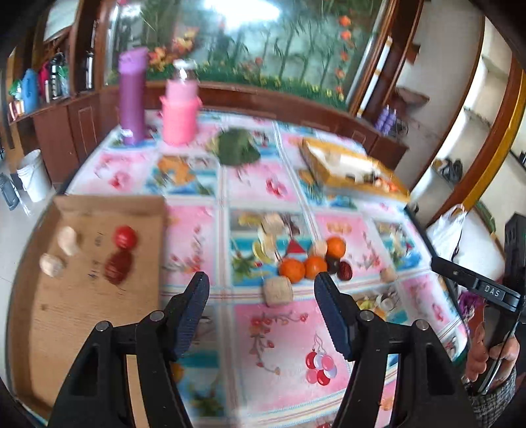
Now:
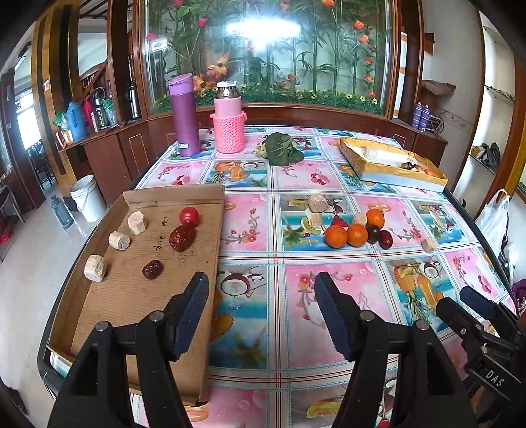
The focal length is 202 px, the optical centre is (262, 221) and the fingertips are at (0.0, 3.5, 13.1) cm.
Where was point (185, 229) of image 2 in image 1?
[121, 255]
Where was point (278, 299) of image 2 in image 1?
[229, 346]
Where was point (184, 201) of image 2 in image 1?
[121, 212]
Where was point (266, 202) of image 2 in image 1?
[213, 217]
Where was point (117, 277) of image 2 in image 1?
[55, 312]
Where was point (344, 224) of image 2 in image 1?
[301, 250]
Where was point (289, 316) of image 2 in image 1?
[242, 364]
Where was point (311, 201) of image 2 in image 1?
[266, 223]
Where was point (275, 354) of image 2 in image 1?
[231, 402]
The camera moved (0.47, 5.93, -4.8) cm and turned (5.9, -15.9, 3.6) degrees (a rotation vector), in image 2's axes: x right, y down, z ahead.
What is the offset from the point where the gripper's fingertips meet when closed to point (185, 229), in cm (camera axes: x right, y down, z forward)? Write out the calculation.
Same point in image 1: (121, 255)
Lens distortion: too large to triangulate
Depth by eye ≈ 25.9 cm
Right of the camera ≈ -10.3 cm
Down from the camera ≈ 1.1 cm
Offset = (right, down, depth) - fingertips = (-10.3, 1.1, 25.9) - (0.0, 3.5, 13.1) = (-10.3, -2.4, 12.8) cm
Between the fingers? no
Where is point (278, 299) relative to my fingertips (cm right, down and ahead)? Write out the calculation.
Same point in image 1: (229, 346)
Lens distortion: too large to triangulate
Depth by eye ≈ 21.3 cm
Right of the camera ≈ 1.8 cm
Down from the camera ≈ 8.7 cm
Offset = (right, down, depth) - fingertips = (1.8, 8.7, 21.3) - (0.0, 3.5, 13.1) = (1.8, 5.2, 8.2) cm
Between the fingers? no
